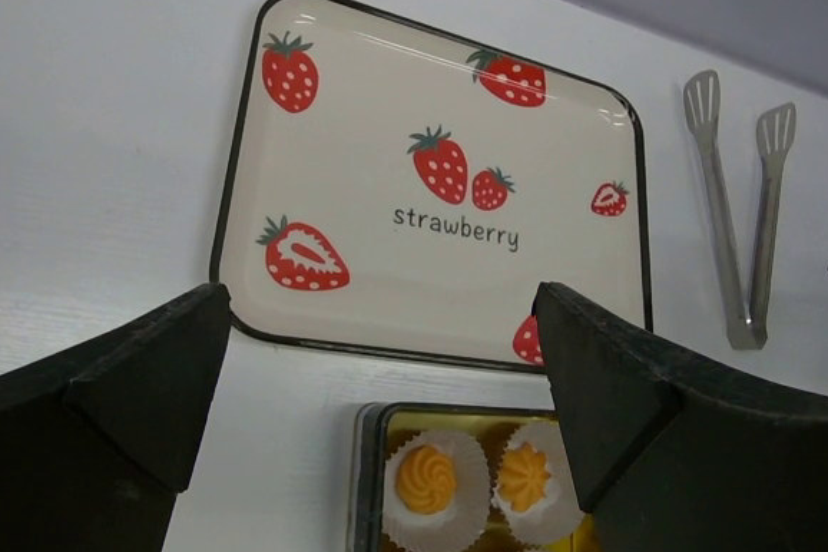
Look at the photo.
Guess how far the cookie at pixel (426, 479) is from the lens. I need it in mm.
About 359 millimeters.
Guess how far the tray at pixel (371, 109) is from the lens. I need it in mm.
About 431 millimeters.
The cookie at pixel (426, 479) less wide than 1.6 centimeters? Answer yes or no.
no
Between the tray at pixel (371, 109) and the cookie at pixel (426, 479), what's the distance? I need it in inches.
They're about 10.5 inches apart.
